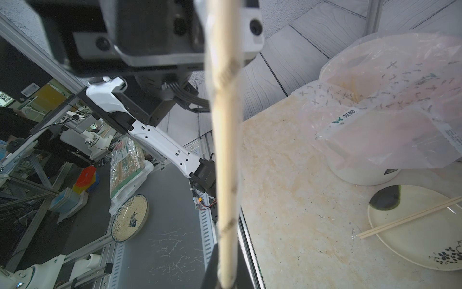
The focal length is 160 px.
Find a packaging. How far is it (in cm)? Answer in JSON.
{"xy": [382, 108], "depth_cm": 23.0}
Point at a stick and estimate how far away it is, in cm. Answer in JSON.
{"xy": [398, 222], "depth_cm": 32.6}
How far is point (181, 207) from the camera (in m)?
0.587
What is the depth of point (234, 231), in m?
0.061
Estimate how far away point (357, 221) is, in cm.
36.6
